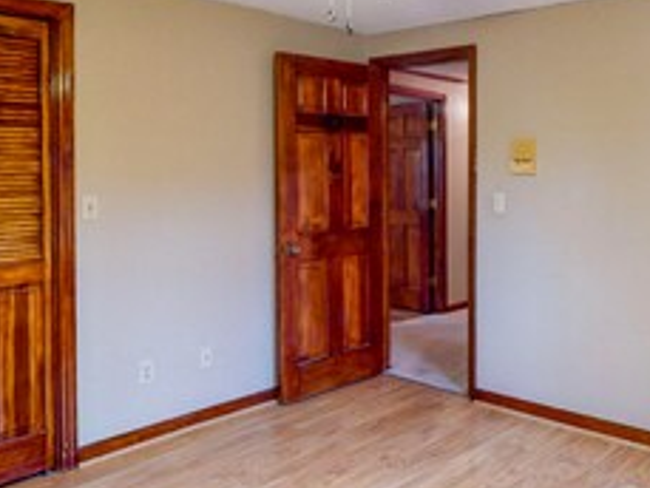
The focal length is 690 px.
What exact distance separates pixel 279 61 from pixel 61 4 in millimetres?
1089

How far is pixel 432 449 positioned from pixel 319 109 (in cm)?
202

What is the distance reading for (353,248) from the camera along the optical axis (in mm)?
4392

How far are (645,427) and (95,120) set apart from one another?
9.77 feet

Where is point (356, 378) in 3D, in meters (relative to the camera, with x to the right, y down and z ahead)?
(0.24, 0.83, 4.48)

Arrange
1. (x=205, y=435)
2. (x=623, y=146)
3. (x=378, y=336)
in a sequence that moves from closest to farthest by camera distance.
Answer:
(x=623, y=146), (x=205, y=435), (x=378, y=336)

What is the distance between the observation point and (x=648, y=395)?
3154 mm

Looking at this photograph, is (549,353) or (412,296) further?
(412,296)

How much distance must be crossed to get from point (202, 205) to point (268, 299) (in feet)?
2.20

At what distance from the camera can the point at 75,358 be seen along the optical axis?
11.6 ft

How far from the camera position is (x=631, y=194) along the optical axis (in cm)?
312

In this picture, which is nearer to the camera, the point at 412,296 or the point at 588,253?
the point at 588,253

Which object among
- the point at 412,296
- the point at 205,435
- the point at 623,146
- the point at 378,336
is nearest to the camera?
the point at 623,146

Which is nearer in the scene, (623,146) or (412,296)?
(623,146)

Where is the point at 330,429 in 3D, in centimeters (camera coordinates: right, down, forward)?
(8, 94, 373)

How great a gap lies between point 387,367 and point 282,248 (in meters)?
1.18

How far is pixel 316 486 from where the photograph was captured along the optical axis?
10.2ft

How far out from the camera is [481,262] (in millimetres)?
3908

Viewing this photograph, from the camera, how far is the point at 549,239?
11.6 feet

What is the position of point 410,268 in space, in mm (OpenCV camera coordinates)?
(855, 217, 6591)

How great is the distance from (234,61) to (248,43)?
0.44 ft

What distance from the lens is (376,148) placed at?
441 centimetres

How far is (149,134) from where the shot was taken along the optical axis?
3655 millimetres
